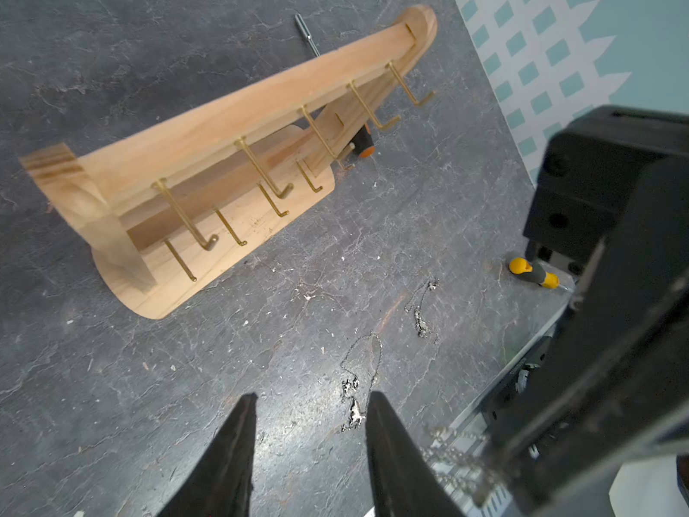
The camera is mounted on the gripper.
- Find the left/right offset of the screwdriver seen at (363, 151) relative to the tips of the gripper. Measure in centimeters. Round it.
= right: 7
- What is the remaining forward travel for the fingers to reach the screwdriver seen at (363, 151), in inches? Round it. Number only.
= 12
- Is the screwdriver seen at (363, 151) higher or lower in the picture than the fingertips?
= higher
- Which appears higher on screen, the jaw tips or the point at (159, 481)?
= the jaw tips
